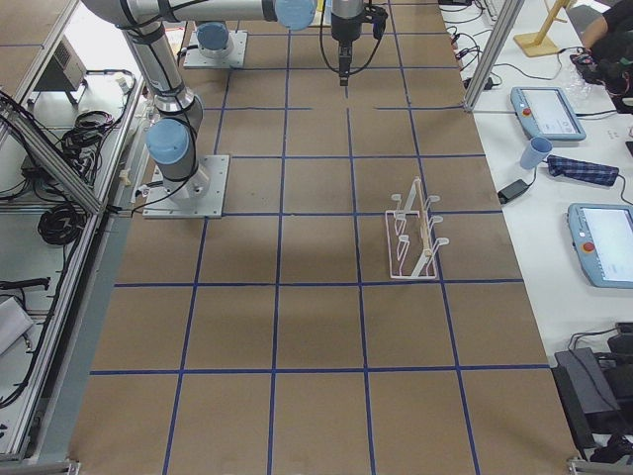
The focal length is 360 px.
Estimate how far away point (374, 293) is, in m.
1.05
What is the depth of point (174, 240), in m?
1.14
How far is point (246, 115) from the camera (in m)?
1.40
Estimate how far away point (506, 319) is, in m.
1.00
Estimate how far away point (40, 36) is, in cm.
161.0
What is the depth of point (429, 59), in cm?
156.0
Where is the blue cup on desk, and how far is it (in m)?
(537, 147), 1.301 m
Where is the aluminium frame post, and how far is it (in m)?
(507, 19), 1.101 m
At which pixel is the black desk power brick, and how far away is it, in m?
(515, 188), 1.292 m
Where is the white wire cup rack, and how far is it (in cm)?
(412, 248), 111.5 cm
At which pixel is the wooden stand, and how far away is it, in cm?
(532, 45), 171.1 cm
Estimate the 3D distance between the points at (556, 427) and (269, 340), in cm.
72.8
